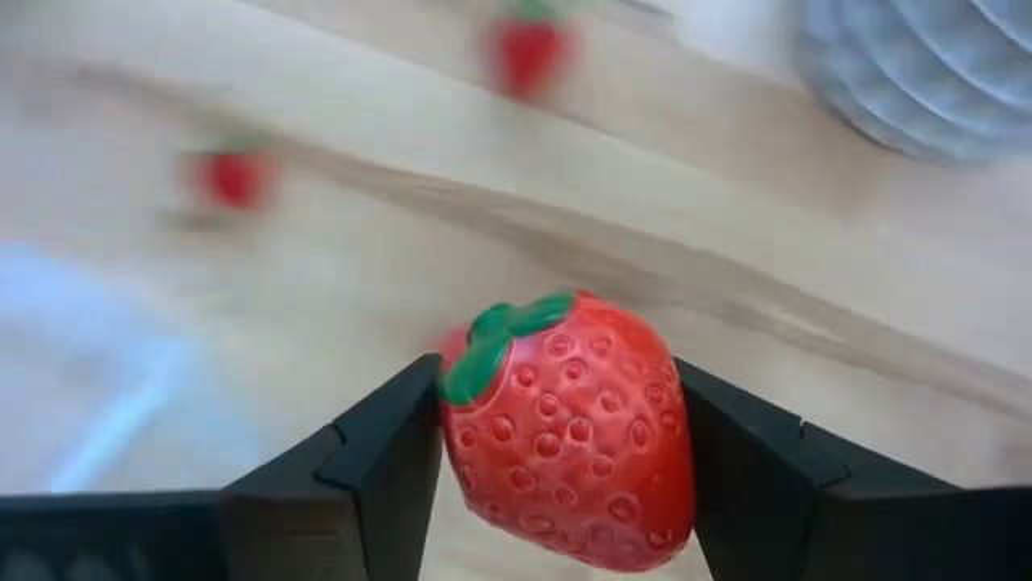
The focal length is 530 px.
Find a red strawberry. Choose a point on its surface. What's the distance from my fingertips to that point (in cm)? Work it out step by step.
Where the fingertips would meet: pixel (563, 378), depth ≈ 10.9 cm
Red strawberry: pixel (568, 426), depth ≈ 7.7 cm
Forward = object depth - fingertip depth = 7.7 - 10.9 = -3.2 cm
Right of the fingertips ≈ -0.2 cm
Down from the fingertips ≈ 0.2 cm
Straight-line distance = √(forward² + right² + down²) = √((-3.2)² + (-0.2)² + 0.2²) = 3.2 cm
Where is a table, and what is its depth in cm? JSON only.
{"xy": [324, 275], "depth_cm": 20.9}
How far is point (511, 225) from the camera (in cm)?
20.8
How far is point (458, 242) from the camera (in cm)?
20.8
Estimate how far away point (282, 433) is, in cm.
20.6
